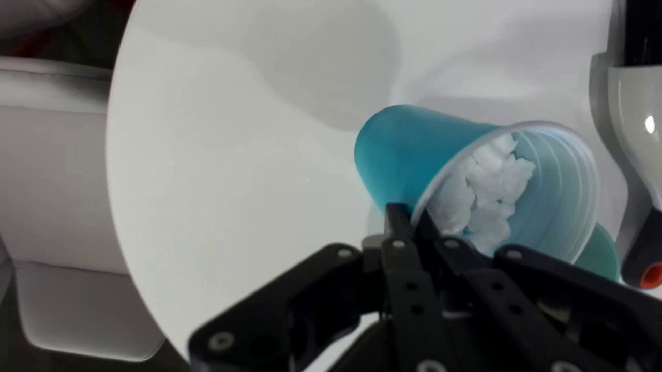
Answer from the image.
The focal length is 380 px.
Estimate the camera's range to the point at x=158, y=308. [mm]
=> 495
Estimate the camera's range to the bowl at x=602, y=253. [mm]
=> 293
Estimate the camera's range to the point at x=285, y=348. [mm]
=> 86
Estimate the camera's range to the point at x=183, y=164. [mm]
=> 382
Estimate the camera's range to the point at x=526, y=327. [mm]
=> 82
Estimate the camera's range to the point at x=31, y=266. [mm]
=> 881
